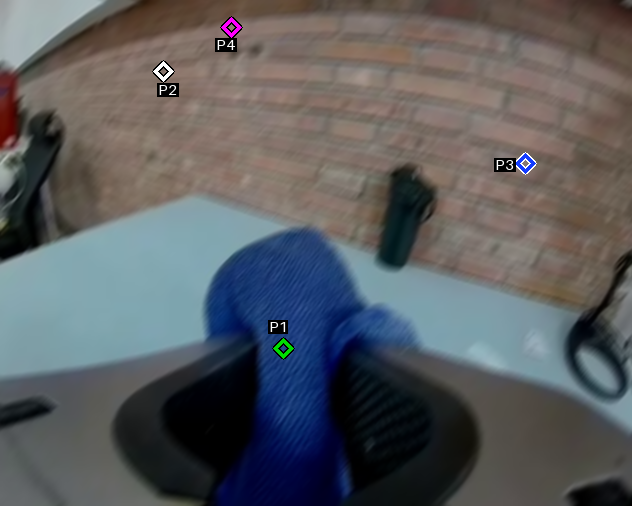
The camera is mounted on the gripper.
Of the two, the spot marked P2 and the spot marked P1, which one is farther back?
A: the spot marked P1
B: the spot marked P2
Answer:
B
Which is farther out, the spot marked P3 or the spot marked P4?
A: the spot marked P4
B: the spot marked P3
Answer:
A
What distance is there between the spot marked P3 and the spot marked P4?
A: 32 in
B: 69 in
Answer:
A
